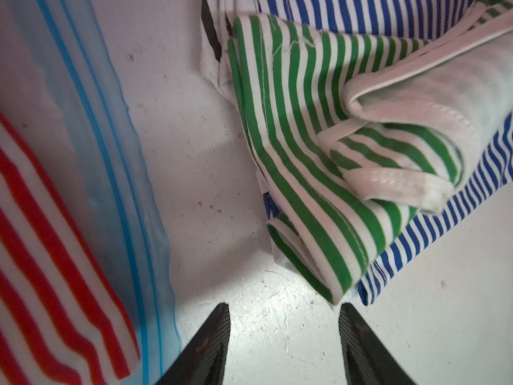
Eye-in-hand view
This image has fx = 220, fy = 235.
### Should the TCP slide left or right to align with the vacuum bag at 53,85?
Left, as far as I can tell.

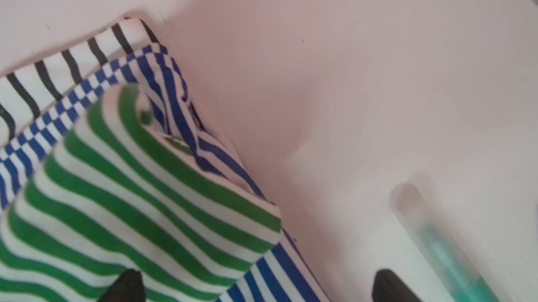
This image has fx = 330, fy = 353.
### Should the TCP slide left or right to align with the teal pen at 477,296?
Right, as far as I can tell.

